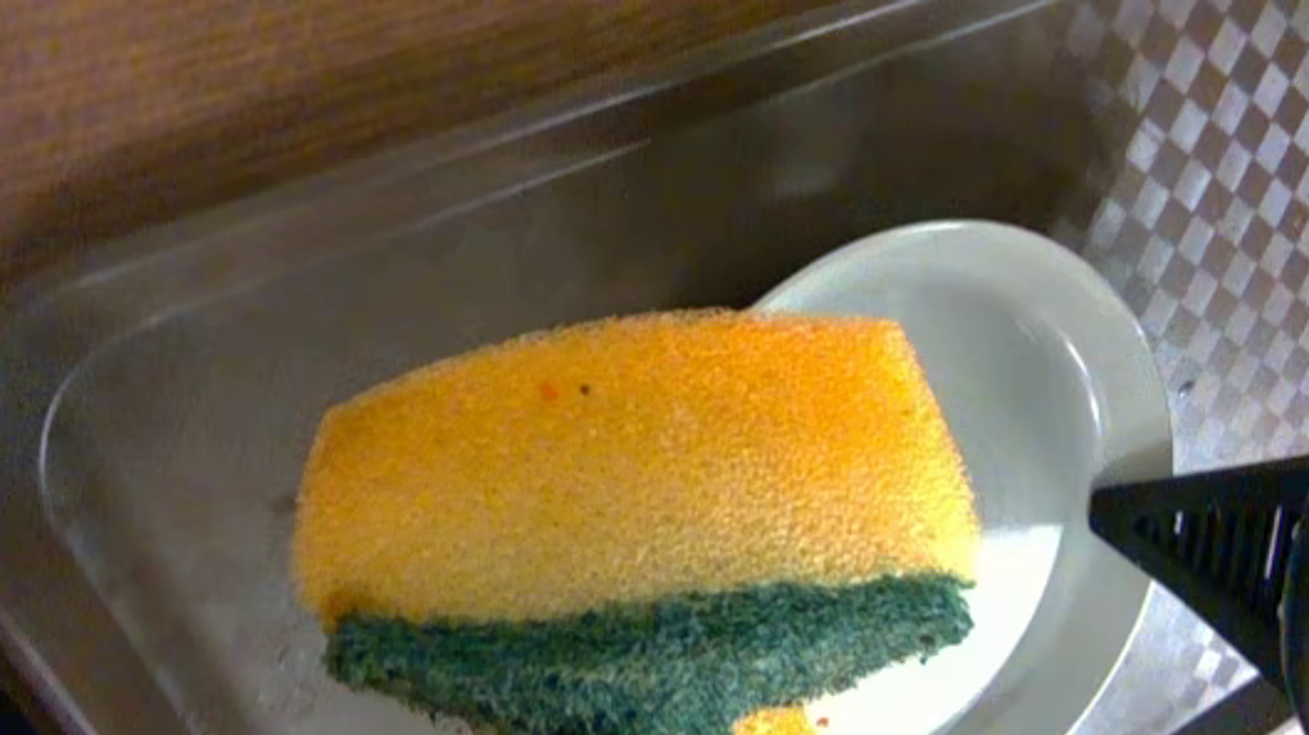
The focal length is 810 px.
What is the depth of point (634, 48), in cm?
18.1
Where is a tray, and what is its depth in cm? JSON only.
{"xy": [132, 496], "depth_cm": 16.8}
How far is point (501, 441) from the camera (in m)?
0.07
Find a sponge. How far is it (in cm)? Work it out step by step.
Location: (639, 483)
Opposite edges: (329, 672), (961, 461)
Apparent size = sqrt((961 - 329)^2 + (672 - 461)^2) = 666 px
Real size ≈ 6.4 cm
Depth = focal length * real size / apparent size = 810 * 6.4 / 666 = 7.8 cm
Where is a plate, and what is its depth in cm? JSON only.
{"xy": [1035, 471], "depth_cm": 25.0}
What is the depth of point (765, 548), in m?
0.07
